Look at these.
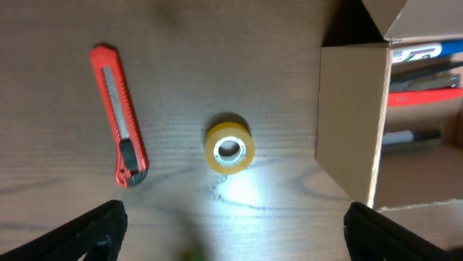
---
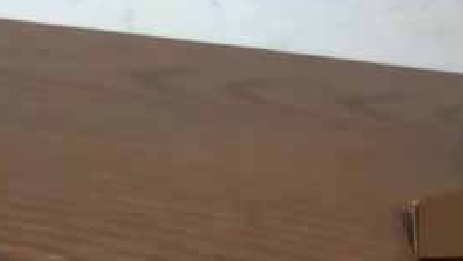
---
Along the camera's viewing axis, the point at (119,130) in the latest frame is 0.43 meters out.
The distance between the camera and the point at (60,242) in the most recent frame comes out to 0.32 meters.
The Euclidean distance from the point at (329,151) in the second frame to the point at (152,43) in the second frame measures 0.23 meters.
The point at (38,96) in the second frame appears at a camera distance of 0.46 meters.
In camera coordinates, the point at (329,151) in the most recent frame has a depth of 0.45 meters.
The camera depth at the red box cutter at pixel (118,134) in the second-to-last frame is 0.24 meters.
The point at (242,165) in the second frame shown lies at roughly 0.42 meters from the camera.
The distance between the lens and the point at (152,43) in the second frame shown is 0.58 meters.
